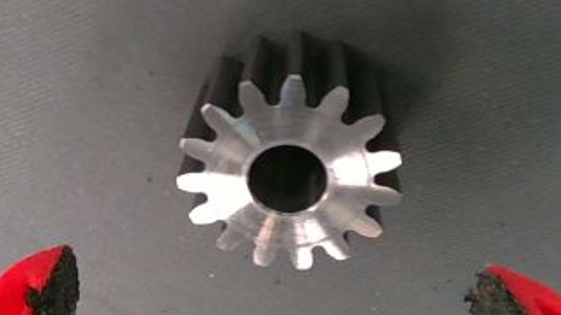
How wide does the hand have to open to take the gear?

~0.039 metres.

Distance of the gear from the lens?

~0.130 metres.

